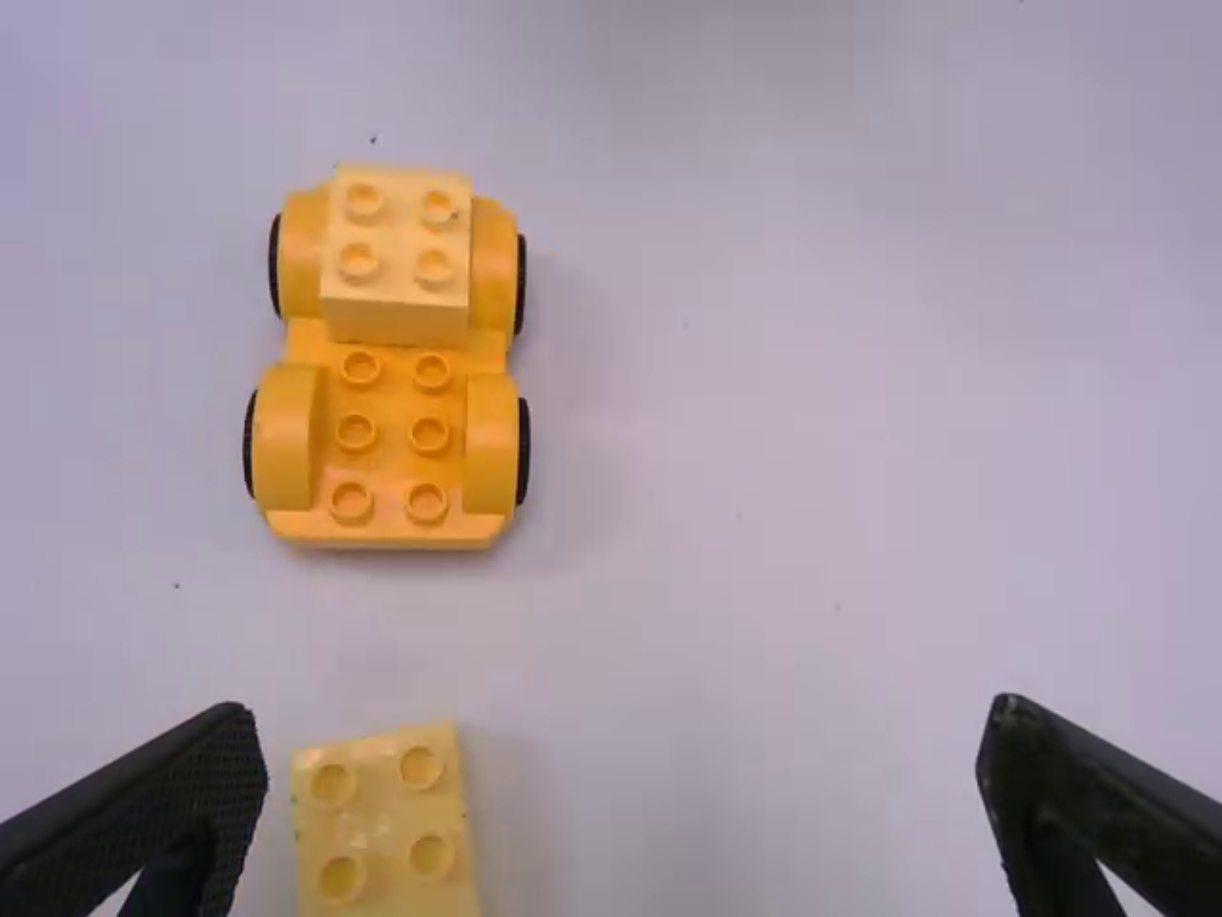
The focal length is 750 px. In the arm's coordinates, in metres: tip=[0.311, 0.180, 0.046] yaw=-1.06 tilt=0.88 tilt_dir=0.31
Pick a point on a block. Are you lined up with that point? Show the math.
Block: at (388, 822)
Where the gripper would land if it went straight down: (534, 762)
Offset right in the image ≈ -0.030 m
Offset up in the image ≈ -0.012 m
Image right, in the arm's axes = (cos(yaw), sin(yaw)) = (cos(-1.06), sin(-1.06)) = (0.489, -0.872)
Image up, in the arm's axes = (-sin(yaw), cos(yaw)) = (0.872, 0.489)
Move = offset right · image right + offset up · image up = -0.030 · (0.489, -0.872) + (-0.012) · (0.872, 0.489) = (-0.025, 0.020) m
Goal = tip + move = (0.311, 0.180) + (-0.025, 0.020) = (0.286, 0.200) m
Length of the move = √((-0.025)² + 0.020²) = 0.032 m
Lined up (within 0.02 m)? 0.032 ≥ 0.02, so no
